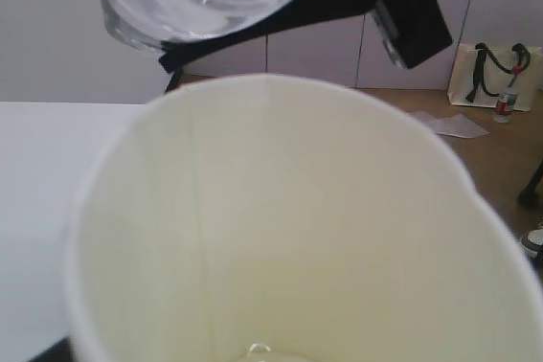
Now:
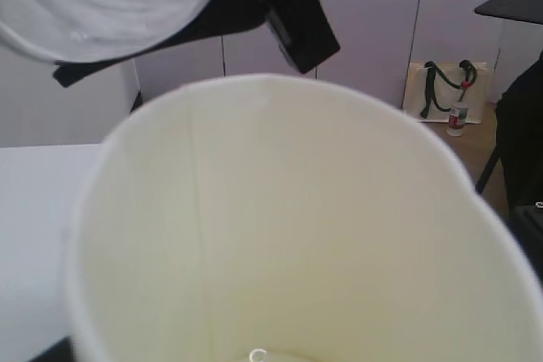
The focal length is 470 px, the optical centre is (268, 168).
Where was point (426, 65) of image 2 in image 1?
[477, 47]
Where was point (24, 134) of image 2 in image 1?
[71, 96]
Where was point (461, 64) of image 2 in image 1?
[514, 48]
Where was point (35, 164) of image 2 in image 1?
[88, 125]
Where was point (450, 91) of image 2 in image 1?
[500, 75]
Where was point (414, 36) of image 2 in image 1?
[466, 16]
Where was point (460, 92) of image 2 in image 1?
[511, 77]
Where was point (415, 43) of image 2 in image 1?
[467, 23]
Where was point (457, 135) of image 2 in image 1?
[504, 122]
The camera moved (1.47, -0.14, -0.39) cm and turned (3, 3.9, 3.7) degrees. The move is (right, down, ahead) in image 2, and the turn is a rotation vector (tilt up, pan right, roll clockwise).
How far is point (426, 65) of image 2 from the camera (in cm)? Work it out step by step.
Same point in image 1: (477, 47)
Lens distortion: small
Corrected for the turn = (477, 47) rotated by (-3, -3.9, -3.7) degrees = (430, 64)
Disparity in x = 430 - 426 = 4 px, too small to triangulate
Depth by eye: about 199.9 cm
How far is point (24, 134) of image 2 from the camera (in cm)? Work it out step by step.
Same point in image 1: (71, 96)
Lens distortion: small
Corrected for the turn = (71, 96) rotated by (-3, -3.9, -3.7) degrees = (30, 133)
Disparity in x = 30 - 24 = 6 px, too small to triangulate
Depth by eye: about 102.8 cm
